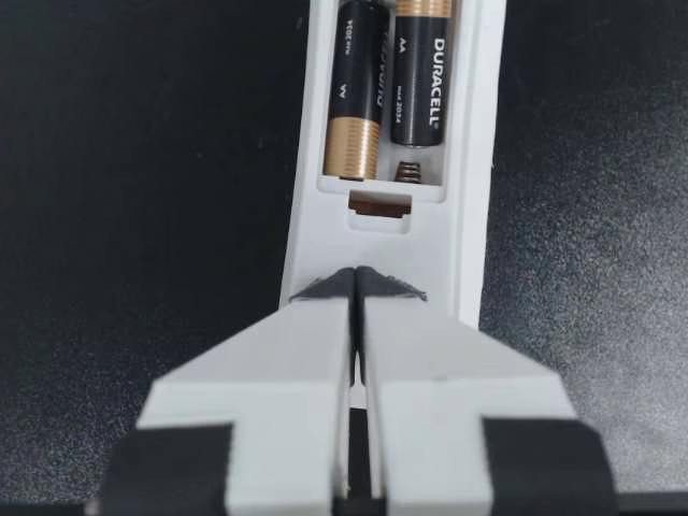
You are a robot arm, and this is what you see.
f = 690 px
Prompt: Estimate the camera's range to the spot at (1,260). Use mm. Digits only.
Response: 186

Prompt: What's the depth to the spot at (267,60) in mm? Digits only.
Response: 190

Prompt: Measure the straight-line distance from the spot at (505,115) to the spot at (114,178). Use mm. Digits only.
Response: 109

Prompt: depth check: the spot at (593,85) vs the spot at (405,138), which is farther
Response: spot at (593,85)

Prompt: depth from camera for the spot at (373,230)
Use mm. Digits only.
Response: 160

